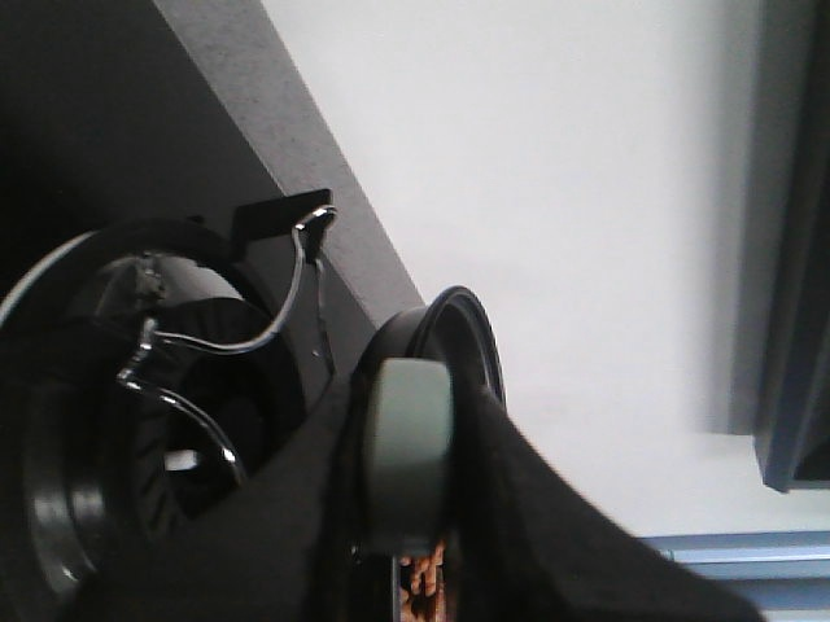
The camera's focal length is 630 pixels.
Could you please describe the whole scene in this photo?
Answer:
The view is tilted, with dark, rounded black objects and a bent, shiny metal wire on the left. A blurry grey-green shape sits close to the camera near the middle, with dark shapes around it. Behind them are a plain white surface, a grey strip and some darker panels at the right.
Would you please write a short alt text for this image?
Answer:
A tilted close-up of dark rounded objects, a bent metal wire and a blurry grey-green shape against a white surface.
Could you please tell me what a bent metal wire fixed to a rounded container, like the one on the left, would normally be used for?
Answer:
Probably holding or carrying the container.
What's the physical length of the object near (406, 441) in millimeters? Just the number.
Answer:
33
